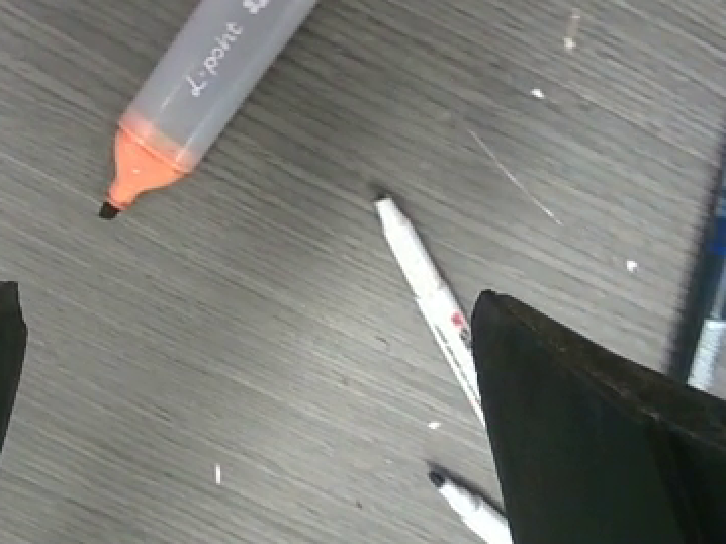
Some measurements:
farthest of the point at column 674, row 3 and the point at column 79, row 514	The point at column 79, row 514
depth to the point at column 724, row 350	24.0 centimetres
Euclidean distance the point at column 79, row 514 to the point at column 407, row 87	17.3 centimetres
